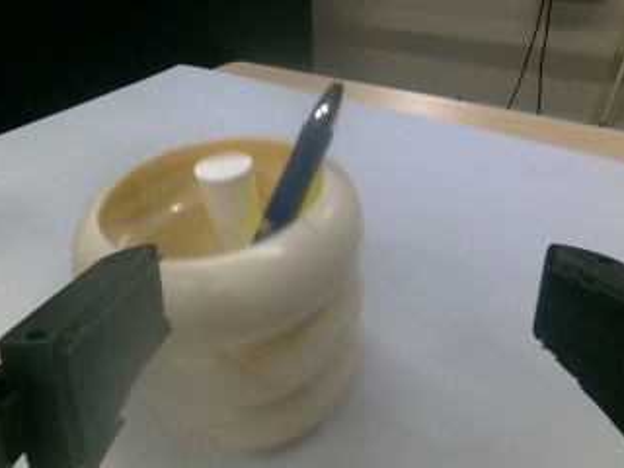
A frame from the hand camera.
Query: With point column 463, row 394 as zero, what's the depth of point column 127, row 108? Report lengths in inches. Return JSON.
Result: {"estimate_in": 11.9}
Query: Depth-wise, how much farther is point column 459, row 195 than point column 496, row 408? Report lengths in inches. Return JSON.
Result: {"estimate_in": 4.8}
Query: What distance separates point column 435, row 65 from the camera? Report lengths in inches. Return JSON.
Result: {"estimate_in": 59.8}
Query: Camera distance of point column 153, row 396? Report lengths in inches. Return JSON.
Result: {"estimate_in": 6.2}
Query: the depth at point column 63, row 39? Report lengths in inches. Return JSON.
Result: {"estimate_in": 25.0}
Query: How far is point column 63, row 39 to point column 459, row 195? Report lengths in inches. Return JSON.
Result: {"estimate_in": 25.4}
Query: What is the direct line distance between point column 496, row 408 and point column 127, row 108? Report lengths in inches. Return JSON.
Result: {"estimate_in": 18.7}
